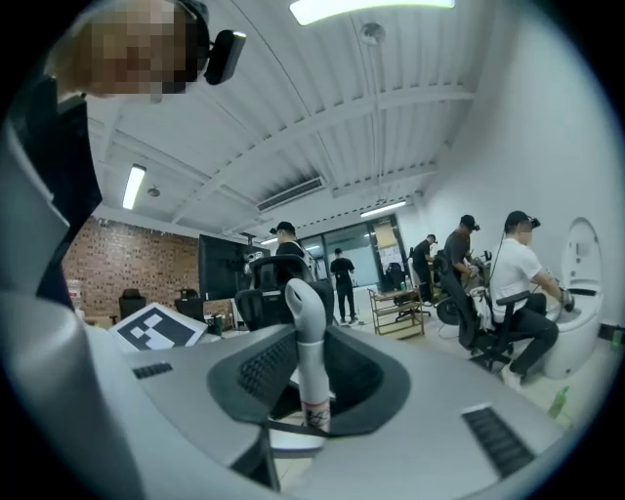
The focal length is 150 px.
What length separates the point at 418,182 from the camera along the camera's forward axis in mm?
3158

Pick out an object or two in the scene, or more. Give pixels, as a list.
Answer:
- white shell [578,284]

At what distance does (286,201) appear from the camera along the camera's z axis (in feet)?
8.816

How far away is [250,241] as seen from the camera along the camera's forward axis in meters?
1.928

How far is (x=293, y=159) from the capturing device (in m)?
2.142

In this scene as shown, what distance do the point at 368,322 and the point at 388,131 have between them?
3369 millimetres

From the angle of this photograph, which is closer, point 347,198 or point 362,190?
point 362,190

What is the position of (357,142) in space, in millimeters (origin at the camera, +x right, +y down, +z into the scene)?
(723, -1635, 1931)

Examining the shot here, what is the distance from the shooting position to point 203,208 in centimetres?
277.3

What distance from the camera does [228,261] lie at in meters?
1.585

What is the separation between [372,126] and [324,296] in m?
2.328

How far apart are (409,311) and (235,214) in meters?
4.301

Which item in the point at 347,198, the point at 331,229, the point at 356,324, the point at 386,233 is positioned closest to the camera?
the point at 356,324

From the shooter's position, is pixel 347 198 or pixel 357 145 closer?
pixel 357 145

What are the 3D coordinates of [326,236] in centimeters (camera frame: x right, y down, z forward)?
(53.0, -38.2, 495.2)

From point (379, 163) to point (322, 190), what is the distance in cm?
124.3

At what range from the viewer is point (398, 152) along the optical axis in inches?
85.52

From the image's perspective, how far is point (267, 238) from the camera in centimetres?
479.6
